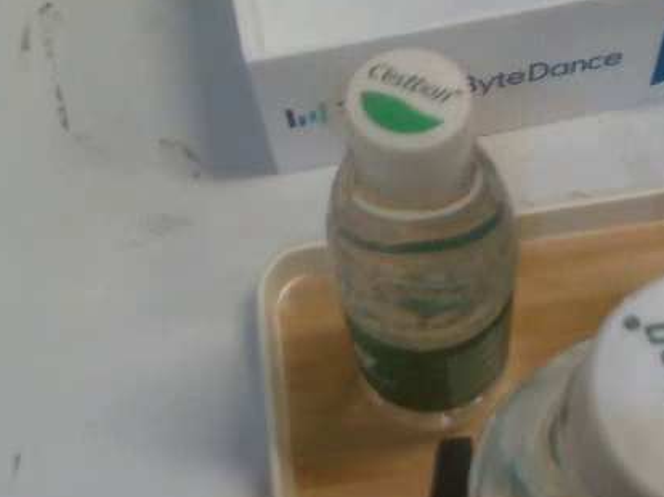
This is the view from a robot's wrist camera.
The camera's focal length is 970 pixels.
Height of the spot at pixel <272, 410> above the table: 0.7 in
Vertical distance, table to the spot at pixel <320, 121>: 1.3 in
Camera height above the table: 14.9 in
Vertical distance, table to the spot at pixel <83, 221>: 0.0 in
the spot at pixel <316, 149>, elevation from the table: 0.6 in
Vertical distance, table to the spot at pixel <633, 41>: 1.9 in
